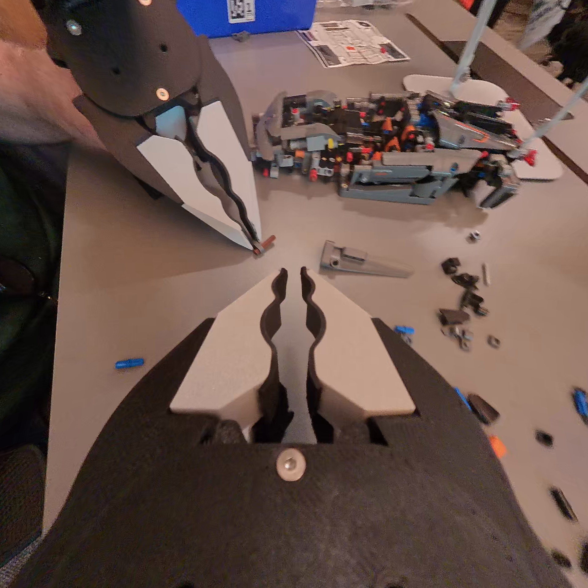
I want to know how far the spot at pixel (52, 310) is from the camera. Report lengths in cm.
20.1 centimeters
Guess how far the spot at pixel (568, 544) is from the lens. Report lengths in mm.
150 millimeters
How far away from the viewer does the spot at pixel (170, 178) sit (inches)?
6.6 inches
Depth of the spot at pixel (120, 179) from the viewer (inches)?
9.5 inches
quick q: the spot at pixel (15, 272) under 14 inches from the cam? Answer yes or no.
Yes
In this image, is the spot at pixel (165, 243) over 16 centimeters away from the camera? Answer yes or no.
Yes
